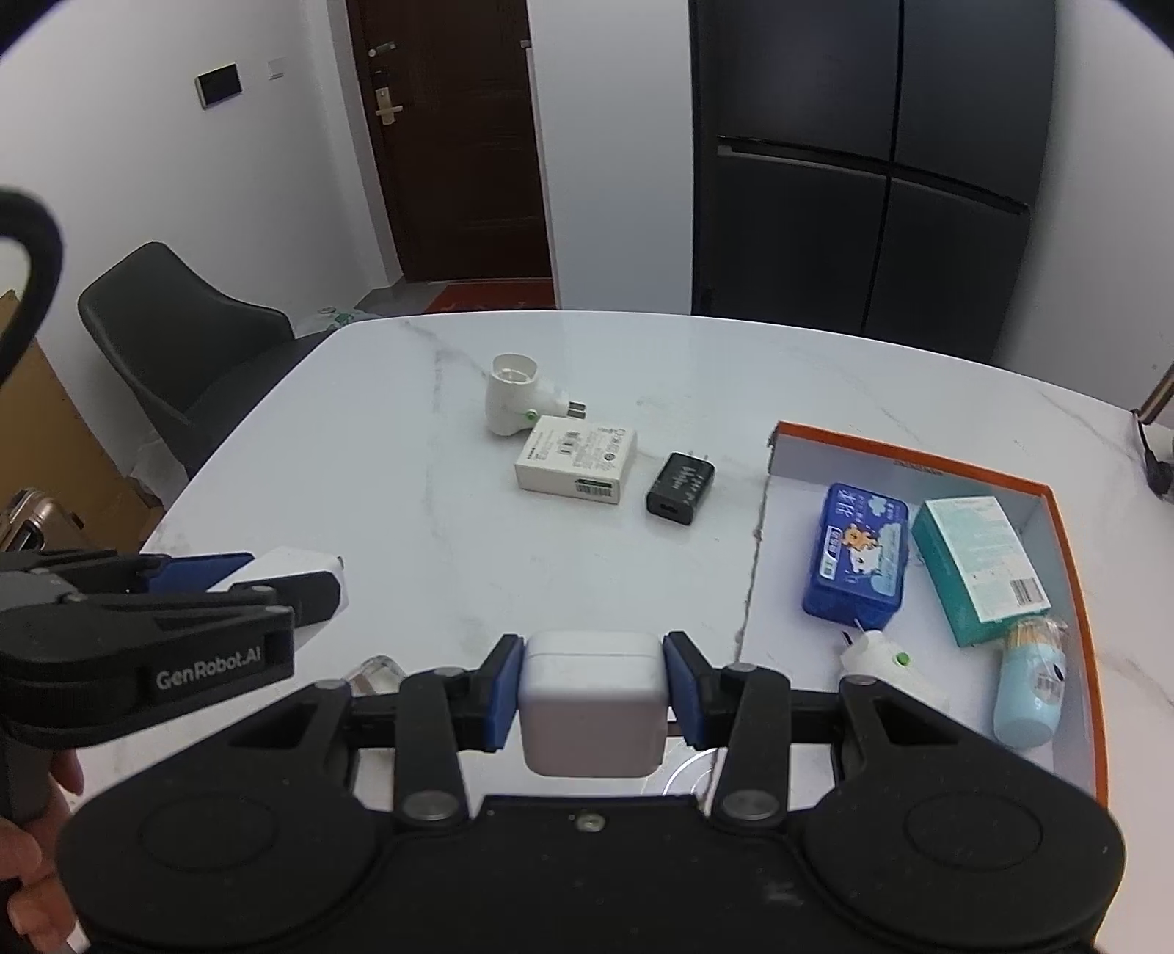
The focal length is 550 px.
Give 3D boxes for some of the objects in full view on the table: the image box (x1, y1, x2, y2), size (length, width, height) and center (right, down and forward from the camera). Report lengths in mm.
black charger: [646, 453, 715, 525]; [47, 35, 21]; [66, 10, 376] mm
white cardboard box: [515, 416, 636, 504]; [76, 57, 27]; [-6, -9, 399] mm

